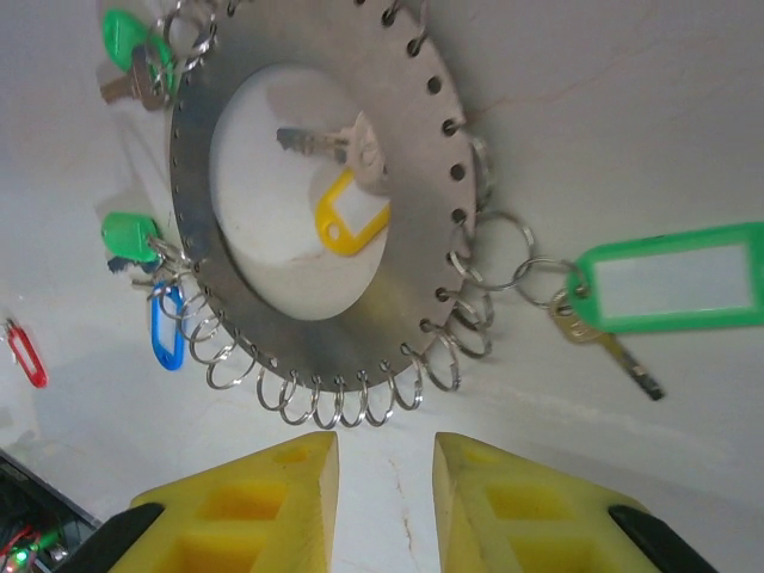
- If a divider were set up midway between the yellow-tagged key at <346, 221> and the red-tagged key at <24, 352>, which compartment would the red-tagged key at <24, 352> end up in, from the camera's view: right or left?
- Left.
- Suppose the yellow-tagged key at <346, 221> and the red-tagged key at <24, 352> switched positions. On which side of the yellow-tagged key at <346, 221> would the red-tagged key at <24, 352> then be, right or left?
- Right.
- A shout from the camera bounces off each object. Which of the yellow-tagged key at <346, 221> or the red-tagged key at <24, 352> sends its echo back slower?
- The red-tagged key.
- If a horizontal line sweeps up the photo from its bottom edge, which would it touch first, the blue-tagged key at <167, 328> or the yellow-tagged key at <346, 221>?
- The blue-tagged key.
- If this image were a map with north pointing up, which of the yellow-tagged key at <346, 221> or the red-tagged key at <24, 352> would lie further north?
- The yellow-tagged key.
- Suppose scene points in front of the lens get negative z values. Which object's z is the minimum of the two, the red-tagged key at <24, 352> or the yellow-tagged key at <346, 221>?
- The red-tagged key.
